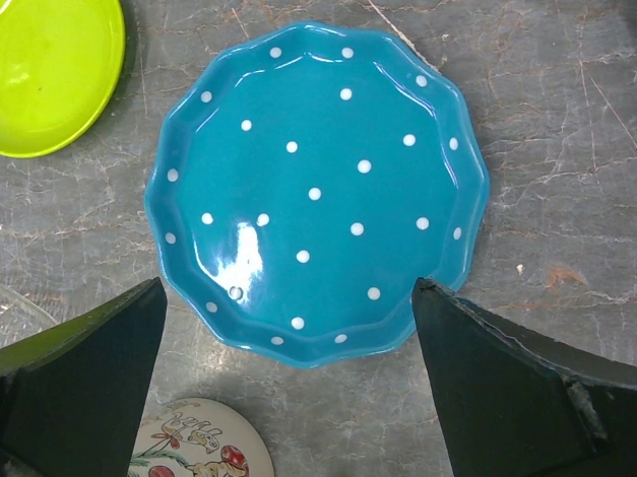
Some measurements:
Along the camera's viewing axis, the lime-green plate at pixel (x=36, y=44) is 321 millimetres out.
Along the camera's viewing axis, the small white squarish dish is 226 millimetres out.
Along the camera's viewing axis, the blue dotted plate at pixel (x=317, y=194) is 262 millimetres out.
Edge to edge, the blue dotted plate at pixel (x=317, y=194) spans 192 millimetres.
